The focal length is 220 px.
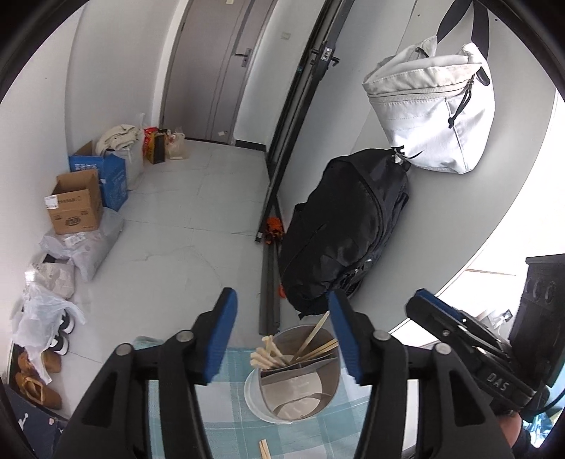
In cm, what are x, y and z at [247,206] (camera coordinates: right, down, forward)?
(-23.0, -22.7, 142.1)

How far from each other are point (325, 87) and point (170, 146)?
1.33 metres

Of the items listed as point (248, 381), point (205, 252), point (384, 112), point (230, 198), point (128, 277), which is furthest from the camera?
point (230, 198)

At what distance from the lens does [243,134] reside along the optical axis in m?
2.15

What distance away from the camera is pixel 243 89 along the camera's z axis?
5.867ft

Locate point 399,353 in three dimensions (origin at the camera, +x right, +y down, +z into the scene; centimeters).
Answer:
(4.4, 4.3, 6.5)

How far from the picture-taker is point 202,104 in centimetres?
182.9

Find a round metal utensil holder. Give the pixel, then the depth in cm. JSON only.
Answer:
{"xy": [295, 383], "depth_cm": 26.8}

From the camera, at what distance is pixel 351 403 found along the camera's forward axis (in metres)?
0.32

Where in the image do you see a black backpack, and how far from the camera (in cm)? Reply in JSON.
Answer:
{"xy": [346, 226], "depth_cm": 42.2}

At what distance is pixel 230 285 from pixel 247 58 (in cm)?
206.7

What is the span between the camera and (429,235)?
14.35 inches

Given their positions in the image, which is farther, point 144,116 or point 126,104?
point 144,116

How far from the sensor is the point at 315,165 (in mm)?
969

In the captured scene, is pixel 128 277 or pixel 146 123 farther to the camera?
pixel 146 123

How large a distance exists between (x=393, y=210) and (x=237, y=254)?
2.755 feet

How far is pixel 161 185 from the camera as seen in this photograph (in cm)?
131.1

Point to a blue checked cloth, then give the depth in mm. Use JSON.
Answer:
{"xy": [226, 417], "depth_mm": 257}

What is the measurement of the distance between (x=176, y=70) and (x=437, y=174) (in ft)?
7.84

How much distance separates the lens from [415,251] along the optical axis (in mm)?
395

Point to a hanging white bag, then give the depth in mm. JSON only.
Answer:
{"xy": [431, 113], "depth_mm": 212}
